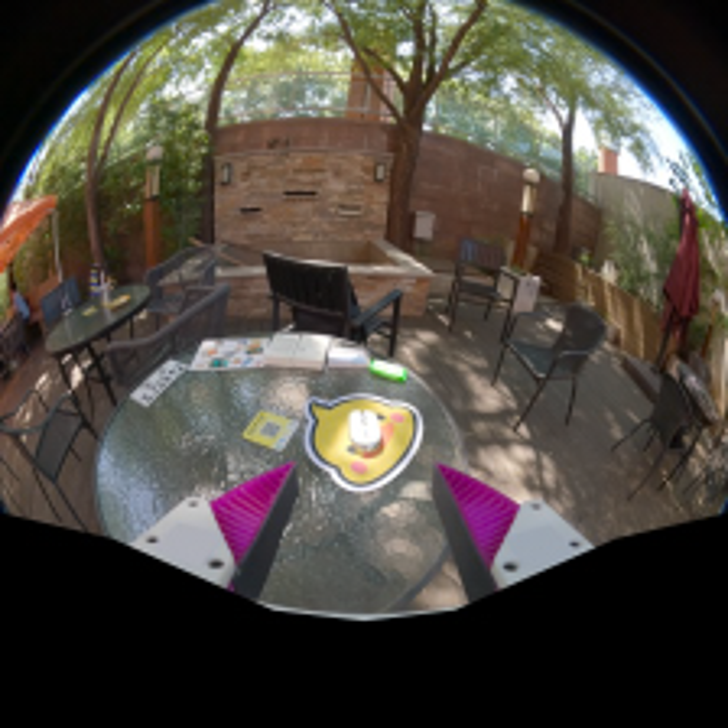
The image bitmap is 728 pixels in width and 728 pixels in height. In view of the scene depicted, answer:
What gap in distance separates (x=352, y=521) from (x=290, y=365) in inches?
16.63

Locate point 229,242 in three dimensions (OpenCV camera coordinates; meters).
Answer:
(-2.027, -1.813, 3.636)

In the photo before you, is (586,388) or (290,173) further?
(290,173)

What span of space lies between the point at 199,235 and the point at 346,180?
2227mm

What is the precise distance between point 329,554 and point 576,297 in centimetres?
525.2

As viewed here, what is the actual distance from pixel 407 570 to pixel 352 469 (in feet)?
0.65

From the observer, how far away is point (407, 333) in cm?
251.3

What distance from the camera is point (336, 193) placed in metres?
3.57

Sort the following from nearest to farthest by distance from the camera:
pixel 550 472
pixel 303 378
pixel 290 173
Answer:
1. pixel 303 378
2. pixel 550 472
3. pixel 290 173

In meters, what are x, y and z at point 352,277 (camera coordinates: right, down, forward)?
(-0.108, -0.775, 2.509)

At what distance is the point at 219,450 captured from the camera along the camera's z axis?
453 millimetres

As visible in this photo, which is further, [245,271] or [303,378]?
[245,271]

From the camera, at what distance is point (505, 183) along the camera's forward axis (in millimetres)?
3910

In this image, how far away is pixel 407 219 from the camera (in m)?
3.96

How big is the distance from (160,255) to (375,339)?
3013 mm

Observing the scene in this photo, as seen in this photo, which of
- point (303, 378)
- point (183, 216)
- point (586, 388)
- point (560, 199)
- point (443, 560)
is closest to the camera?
point (443, 560)

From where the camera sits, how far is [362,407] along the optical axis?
589 millimetres

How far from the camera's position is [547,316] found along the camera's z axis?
3.18 m

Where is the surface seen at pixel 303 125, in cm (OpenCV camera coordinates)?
(-88.2, -346.4, 293.9)

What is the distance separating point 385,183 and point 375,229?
74.7 centimetres

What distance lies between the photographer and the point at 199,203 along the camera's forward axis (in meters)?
2.92

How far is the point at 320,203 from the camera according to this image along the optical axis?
11.859 feet

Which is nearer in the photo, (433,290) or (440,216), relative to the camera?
(433,290)
